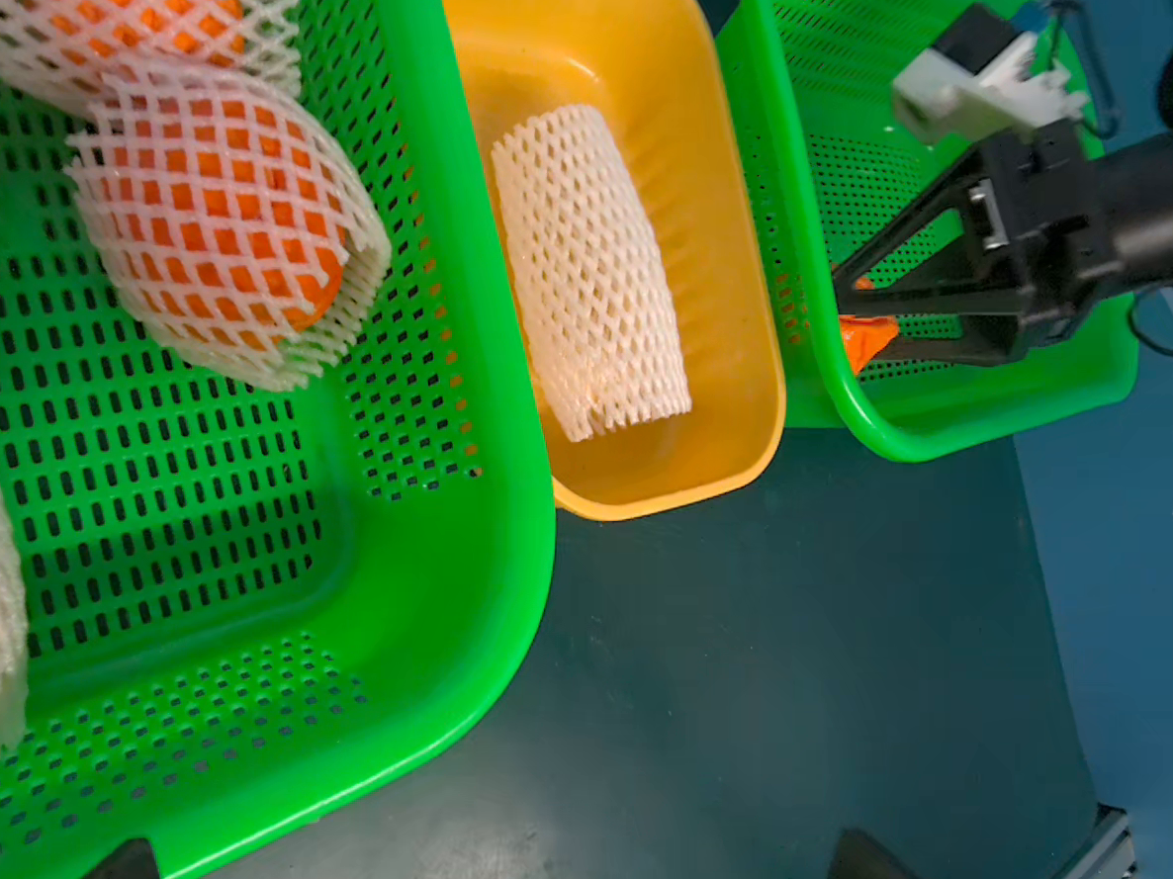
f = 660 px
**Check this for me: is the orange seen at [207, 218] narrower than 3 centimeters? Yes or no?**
No.

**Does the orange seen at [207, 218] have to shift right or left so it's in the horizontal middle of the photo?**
Right.

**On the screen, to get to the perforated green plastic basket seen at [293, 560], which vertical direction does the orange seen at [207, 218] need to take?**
Down.

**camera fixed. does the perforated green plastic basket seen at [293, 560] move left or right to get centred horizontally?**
Right.

